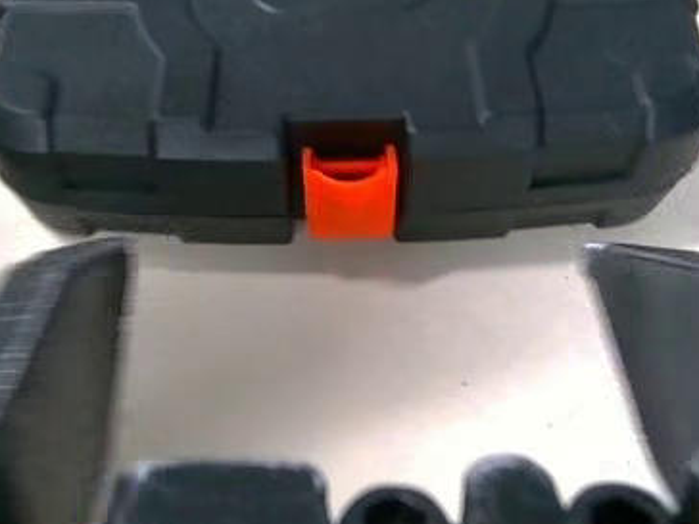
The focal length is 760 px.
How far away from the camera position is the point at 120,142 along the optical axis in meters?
0.21

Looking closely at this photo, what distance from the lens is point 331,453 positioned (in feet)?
0.71

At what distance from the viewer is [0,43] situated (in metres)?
0.22

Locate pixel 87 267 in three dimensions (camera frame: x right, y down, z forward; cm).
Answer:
(-3.0, 0.1, 8.6)

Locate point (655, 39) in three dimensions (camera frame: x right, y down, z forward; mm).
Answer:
(90, -65, 225)

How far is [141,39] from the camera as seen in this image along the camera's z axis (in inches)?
8.79

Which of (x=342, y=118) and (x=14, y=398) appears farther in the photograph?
(x=342, y=118)

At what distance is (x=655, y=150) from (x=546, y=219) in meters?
0.04

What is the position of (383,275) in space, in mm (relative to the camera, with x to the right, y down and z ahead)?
(11, 4, 243)

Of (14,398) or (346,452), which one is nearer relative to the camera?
(14,398)

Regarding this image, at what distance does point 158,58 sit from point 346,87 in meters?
0.06

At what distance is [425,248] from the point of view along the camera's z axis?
0.808ft

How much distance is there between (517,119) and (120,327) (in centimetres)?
14.2

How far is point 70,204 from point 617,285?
16.9 centimetres

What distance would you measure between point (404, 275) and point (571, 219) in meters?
0.05

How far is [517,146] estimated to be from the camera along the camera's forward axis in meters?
0.21

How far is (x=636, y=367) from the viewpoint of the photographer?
0.321ft

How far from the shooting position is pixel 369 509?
0.06 metres

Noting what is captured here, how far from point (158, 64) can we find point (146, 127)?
0.87 inches

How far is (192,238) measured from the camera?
0.788ft
